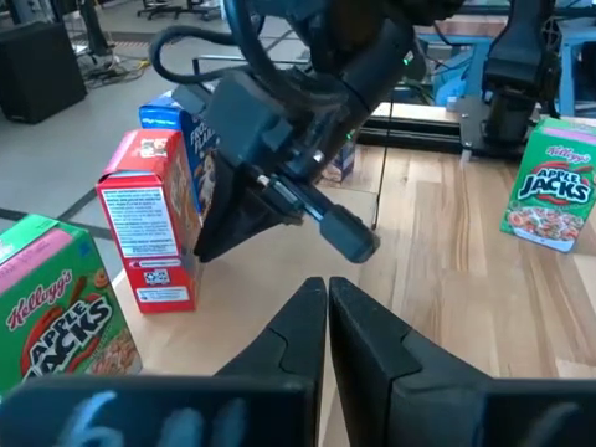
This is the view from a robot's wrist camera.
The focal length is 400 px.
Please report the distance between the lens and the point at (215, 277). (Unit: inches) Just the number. 13.4
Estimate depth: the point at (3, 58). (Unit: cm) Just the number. 283.3
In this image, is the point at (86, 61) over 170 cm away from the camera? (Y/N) Y
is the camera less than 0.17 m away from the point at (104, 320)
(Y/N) N
